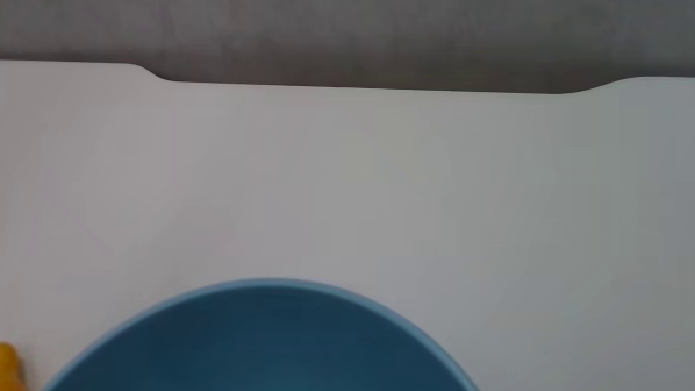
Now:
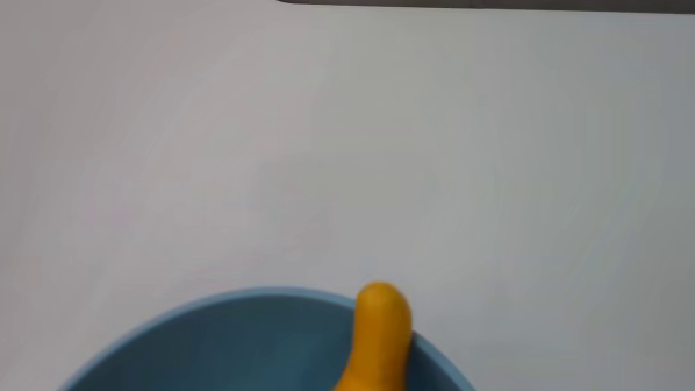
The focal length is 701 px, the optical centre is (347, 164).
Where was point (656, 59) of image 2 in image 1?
[477, 128]
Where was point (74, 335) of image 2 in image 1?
out of view
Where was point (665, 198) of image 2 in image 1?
[472, 234]
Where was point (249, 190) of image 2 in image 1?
[114, 236]
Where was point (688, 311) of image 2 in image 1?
[481, 322]
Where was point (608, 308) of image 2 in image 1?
[416, 323]
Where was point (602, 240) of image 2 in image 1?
[418, 269]
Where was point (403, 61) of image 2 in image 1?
[269, 128]
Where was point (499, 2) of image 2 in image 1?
[359, 85]
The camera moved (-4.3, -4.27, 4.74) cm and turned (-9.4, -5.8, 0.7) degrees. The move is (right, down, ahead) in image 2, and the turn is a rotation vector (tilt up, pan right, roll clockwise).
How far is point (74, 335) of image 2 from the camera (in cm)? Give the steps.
Same point in image 1: out of view, so can't triangulate
Depth ≈ 36.7 cm
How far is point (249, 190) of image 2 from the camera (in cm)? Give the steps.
Same point in image 1: (114, 236)
Lens distortion: small
With the camera's turn undone = (114, 236) rotated by (9.4, 5.8, -0.7) degrees = (191, 123)
Shift in y = 123 - 190 = -67 px
Pixels from centre = 123 - 164 = -41 px
Depth = (focal length * move down - pixels from centre * move ahead) / shift = (701 * (-4.27) - (-41) * 4.74) / (-67) = (-2993.27 - (-194.34)) / (-67) = -2798.93 / (-67) = 41.8 cm
